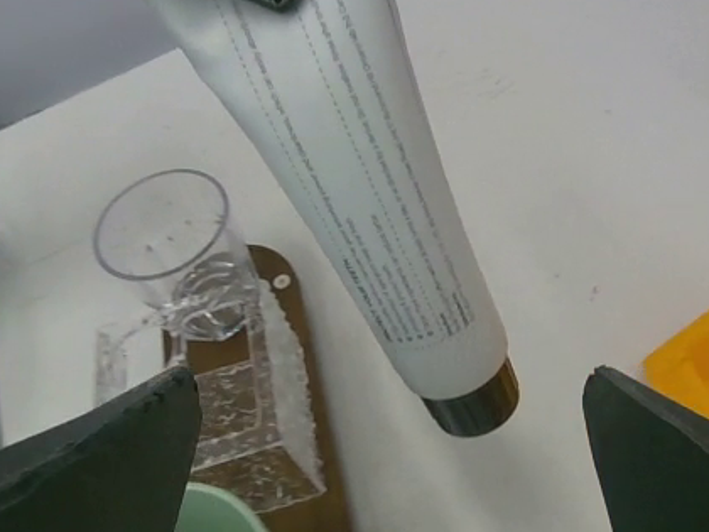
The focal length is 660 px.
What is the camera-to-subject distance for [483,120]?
1.812ft

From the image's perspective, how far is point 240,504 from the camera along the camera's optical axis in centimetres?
24.1

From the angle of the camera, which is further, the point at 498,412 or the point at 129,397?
the point at 498,412

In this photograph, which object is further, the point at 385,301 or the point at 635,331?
the point at 635,331

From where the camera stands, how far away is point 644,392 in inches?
4.67

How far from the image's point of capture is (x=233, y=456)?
12.15 inches

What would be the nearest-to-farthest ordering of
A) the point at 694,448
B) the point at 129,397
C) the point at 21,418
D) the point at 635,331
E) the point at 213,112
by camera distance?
the point at 694,448 → the point at 129,397 → the point at 635,331 → the point at 21,418 → the point at 213,112

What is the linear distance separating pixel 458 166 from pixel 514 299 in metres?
0.136

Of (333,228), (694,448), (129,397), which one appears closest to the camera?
(694,448)

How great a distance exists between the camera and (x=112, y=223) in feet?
1.357

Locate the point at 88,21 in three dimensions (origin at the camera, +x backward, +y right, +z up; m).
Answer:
(-0.745, -0.287, 0.265)

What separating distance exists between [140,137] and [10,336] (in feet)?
0.723

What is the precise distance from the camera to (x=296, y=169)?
14.0cm

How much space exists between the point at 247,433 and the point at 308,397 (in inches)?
3.30

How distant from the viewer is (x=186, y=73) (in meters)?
0.687

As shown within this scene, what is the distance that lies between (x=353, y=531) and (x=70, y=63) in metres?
0.633

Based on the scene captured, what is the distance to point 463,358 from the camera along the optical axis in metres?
0.163

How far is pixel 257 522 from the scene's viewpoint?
9.25 inches

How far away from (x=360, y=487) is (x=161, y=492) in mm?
286

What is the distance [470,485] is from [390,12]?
311 mm

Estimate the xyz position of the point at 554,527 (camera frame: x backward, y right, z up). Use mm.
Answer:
(-352, 112, -146)

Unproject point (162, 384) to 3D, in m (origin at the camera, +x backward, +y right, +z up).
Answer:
(-0.130, -0.037, -0.023)

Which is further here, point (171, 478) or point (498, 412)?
point (498, 412)
